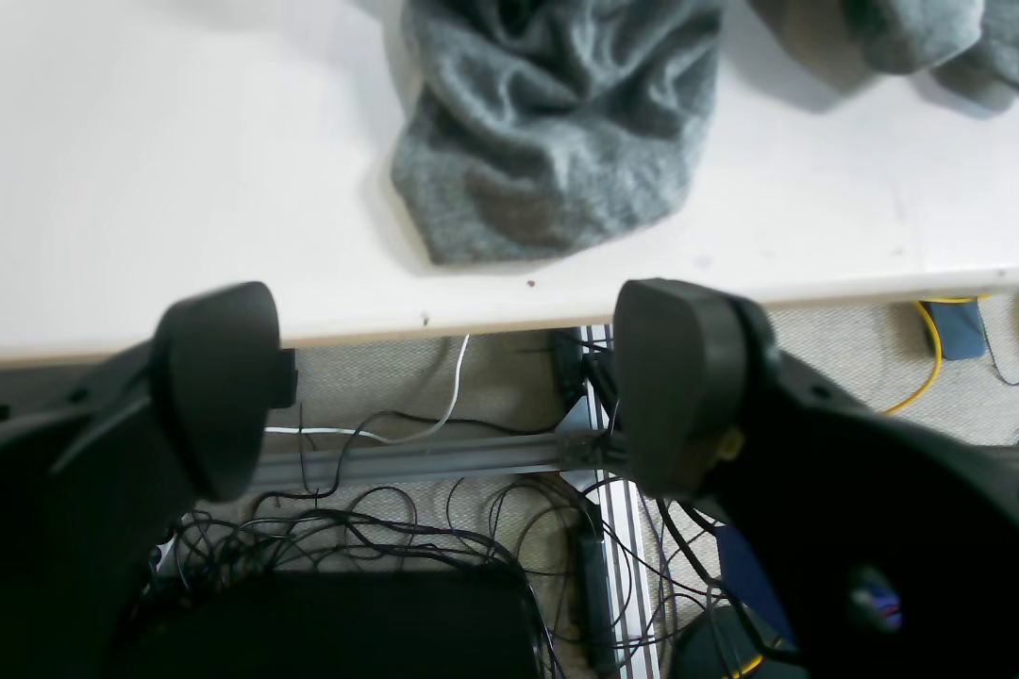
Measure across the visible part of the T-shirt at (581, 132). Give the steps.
Real size ~ 8.8 cm
Edges: (402, 132), (705, 132)
Size in pixels = 705 - 402 = 303 px
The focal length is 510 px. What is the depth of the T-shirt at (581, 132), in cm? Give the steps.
Distance from the camera = focal length * real size / size in pixels = 510 * 8.8 / 303 = 14.8 cm
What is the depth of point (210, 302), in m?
0.083
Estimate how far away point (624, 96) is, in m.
0.147
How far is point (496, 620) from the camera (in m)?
0.649
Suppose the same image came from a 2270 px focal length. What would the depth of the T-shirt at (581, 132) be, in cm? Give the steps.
Distance from the camera = focal length * real size / size in pixels = 2270 * 8.8 / 303 = 65.9 cm
